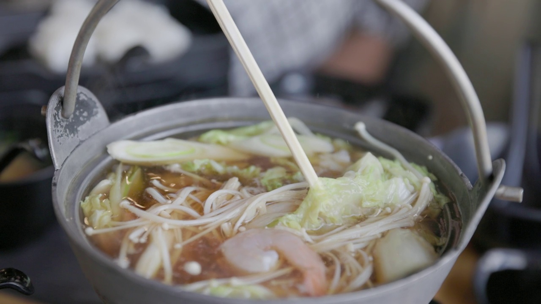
<question>How far away does the leek slice at (x=169, y=151) sit from the point where this was shot? Report lengths in cm. Tell me briefly.</question>
<answer>In camera coordinates, the leek slice at (x=169, y=151) has a depth of 37.7 centimeters.</answer>
<question>the camera and the onion piece less than 20 centimeters apart? Reply YES or NO.</question>
<answer>NO.</answer>
<question>Quick one: depth of the point at (x=336, y=154)? Report lengths in cm. Tell me briefly.</question>
<answer>Seen from the camera, the point at (x=336, y=154) lies at a depth of 39.1 centimeters.</answer>
<question>Let me know the depth of the napa cabbage leaf at (x=351, y=194). Report lengths in cm. Tell me briefly.</question>
<answer>From the viewpoint of this photo, the napa cabbage leaf at (x=351, y=194) is 33.6 centimeters away.</answer>
